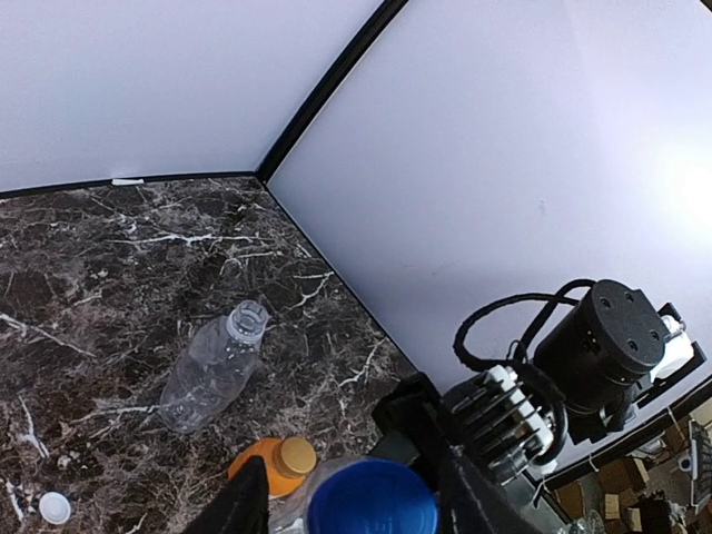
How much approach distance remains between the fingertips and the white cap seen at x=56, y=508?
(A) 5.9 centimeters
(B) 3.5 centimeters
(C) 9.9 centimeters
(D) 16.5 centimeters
A
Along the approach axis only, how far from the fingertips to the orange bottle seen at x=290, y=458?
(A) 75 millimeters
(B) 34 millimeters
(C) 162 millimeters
C
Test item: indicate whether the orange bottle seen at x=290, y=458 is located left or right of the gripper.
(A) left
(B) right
A
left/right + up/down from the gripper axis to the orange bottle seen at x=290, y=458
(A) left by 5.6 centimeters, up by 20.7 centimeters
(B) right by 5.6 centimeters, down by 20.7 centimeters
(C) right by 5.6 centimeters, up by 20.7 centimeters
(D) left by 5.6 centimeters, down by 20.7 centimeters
D
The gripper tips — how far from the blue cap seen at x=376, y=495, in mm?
14 millimeters
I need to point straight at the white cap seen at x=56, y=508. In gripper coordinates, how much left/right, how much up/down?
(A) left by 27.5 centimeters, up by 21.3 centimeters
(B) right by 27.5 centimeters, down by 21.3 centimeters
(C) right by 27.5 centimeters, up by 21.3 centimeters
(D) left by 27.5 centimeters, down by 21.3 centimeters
D
